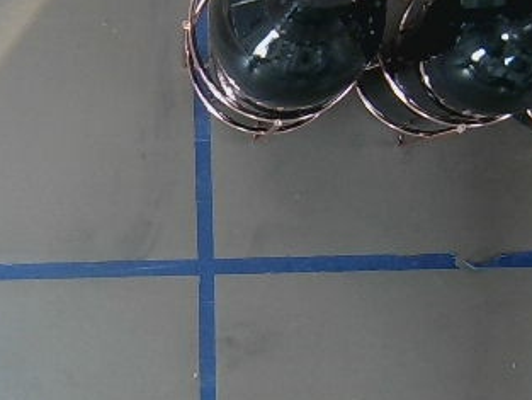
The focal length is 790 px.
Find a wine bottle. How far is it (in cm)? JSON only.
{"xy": [294, 51], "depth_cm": 30.3}
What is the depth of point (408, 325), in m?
0.488
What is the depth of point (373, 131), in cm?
47.5
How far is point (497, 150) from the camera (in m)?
0.476
